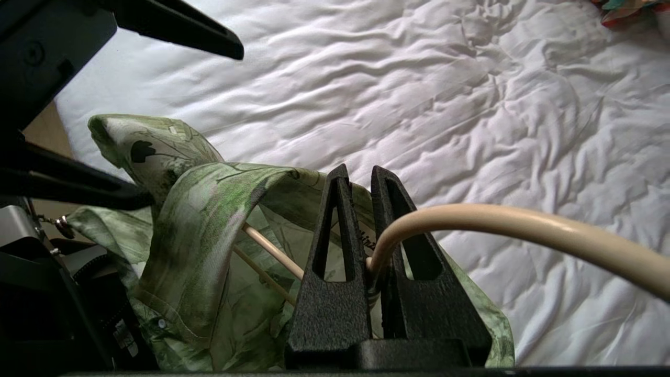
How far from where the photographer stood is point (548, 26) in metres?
0.637

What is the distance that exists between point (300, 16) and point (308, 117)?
19.8cm

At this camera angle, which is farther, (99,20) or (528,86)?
(528,86)

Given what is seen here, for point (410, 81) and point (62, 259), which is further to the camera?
point (410, 81)

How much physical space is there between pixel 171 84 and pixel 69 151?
0.607ft

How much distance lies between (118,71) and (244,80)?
0.204m

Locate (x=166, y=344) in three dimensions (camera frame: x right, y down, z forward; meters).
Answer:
(-0.227, 0.206, 0.447)

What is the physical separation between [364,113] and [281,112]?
13.7cm

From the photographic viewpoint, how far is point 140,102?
53.5 cm

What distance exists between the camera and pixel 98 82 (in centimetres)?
53.8

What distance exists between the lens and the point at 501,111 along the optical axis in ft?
1.917

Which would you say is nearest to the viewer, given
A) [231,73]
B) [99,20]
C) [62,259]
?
[99,20]

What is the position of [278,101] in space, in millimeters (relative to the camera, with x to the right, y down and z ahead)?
(-96, -146, 555)

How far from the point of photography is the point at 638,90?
24.15 inches

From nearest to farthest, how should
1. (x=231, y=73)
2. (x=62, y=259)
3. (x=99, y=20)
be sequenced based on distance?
(x=99, y=20) → (x=62, y=259) → (x=231, y=73)

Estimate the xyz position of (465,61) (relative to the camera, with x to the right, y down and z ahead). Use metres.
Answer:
(0.232, -0.233, 0.604)

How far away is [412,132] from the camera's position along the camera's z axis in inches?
22.09

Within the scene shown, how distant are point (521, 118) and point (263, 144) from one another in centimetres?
44.3

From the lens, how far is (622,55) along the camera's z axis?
63.4 cm

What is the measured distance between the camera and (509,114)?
0.583 m

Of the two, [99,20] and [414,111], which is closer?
[99,20]

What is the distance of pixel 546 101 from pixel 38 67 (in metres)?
0.679

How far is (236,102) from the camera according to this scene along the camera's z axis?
1.798ft
